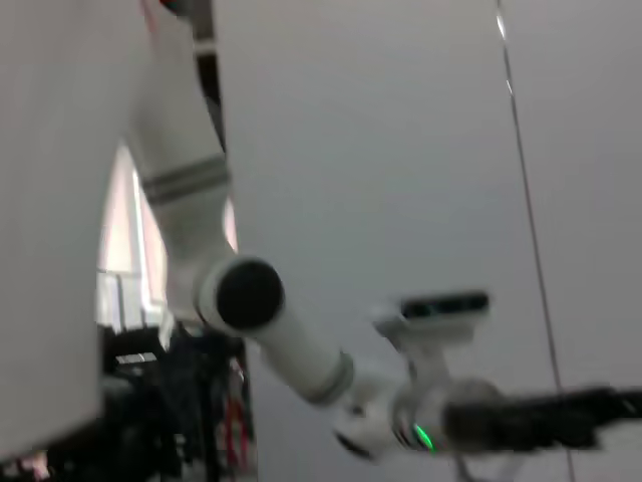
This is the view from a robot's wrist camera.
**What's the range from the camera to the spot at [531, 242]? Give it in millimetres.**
About 771 mm.

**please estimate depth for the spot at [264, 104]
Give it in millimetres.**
About 878 mm.

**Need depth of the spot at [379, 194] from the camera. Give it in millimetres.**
About 820 mm.

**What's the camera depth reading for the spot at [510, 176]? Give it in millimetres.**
About 785 mm.

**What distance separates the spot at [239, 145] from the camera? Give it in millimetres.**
About 880 mm.

